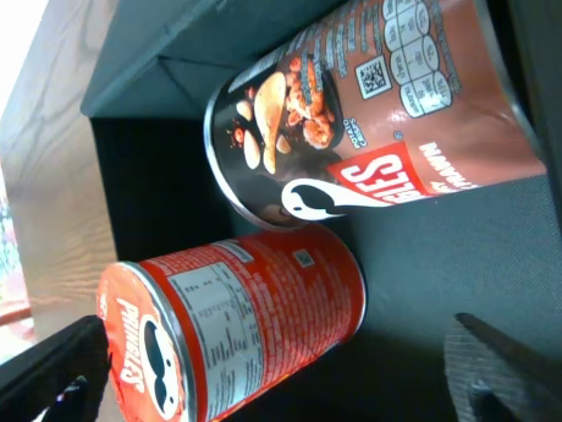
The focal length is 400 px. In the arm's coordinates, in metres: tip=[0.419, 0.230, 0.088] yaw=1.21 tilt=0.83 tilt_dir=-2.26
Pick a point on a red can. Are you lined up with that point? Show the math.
Red can: at (222, 312)
Where the gripper would land if lowered vertically: (442, 257)
Gap right in the picture ≈ -0.041 m
Gap up in the picture ≈ -0.011 m
Picture right, in the arm's axes = (cos(yaw), sin(yaw)) = (cos(1.21), sin(1.21)) = (0.353, 0.936)
Picture up, in the arm's axes = (-sin(yaw), cos(yaw)) = (-0.936, 0.353)
Move = gap right × picture right + gap up × picture up = -0.041 × (0.353, 0.936) + (-0.011) × (-0.936, 0.353) = (-0.004, -0.042) m
Target = tip + move = (0.419, 0.230) + (-0.004, -0.042) = (0.415, 0.188) m
Length of the move = √((-0.004)² + (-0.042)²) = 0.042 m
Lined up (within 0.02 m)? 0.042 ≥ 0.02, so no
